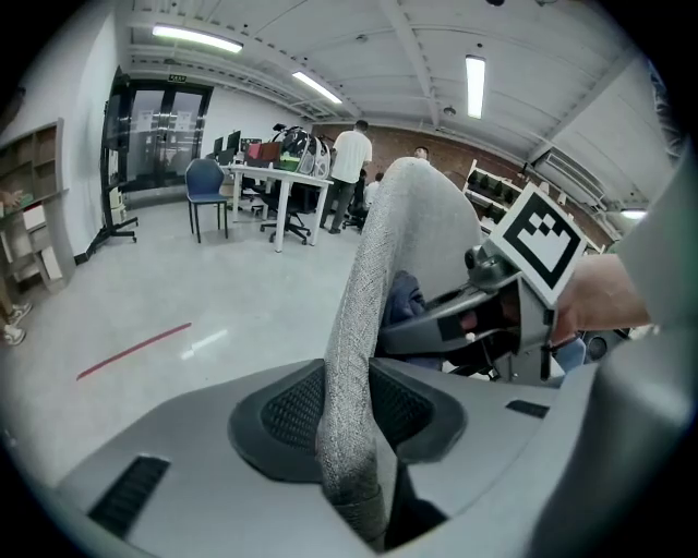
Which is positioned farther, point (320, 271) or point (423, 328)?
point (320, 271)

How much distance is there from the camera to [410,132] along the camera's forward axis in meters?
2.866

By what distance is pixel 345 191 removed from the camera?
7.708 ft

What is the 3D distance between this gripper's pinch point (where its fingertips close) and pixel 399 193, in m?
0.142

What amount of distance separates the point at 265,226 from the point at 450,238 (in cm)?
218.9

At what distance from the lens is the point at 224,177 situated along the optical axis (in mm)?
1482

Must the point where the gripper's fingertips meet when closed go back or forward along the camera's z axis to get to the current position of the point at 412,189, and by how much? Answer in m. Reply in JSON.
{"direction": "forward", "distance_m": 0.046}

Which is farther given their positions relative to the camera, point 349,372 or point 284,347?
point 284,347

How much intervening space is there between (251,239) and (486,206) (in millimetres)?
3876

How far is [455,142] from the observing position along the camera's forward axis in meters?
2.462

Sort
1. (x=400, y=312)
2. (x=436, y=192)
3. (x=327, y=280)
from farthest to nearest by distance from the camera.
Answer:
(x=327, y=280)
(x=436, y=192)
(x=400, y=312)

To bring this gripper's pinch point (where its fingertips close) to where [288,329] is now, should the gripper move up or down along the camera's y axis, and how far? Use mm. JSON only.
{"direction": "down", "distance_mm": 233}

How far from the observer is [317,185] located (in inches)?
61.45

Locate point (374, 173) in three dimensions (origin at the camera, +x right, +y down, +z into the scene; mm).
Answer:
(740, -2605, 3606)

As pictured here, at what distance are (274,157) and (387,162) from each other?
3.197 m

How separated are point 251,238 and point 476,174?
3.577 meters

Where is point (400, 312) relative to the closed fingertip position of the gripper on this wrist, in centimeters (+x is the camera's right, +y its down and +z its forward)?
(4.3, -2.3, 3.3)

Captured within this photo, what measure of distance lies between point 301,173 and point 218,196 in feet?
3.244

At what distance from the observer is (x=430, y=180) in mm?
178

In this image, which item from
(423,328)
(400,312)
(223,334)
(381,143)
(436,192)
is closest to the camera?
(423,328)

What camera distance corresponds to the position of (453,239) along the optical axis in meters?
0.226

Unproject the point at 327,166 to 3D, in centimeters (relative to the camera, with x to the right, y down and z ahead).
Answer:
(-17.0, -114.1, 145.8)

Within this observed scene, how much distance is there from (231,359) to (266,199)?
1.650m

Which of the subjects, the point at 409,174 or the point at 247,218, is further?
the point at 247,218

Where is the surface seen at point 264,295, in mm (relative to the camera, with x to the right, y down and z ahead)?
(-541, 114, 1040)

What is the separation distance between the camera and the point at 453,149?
2.543m

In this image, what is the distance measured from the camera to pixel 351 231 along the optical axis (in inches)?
124.58
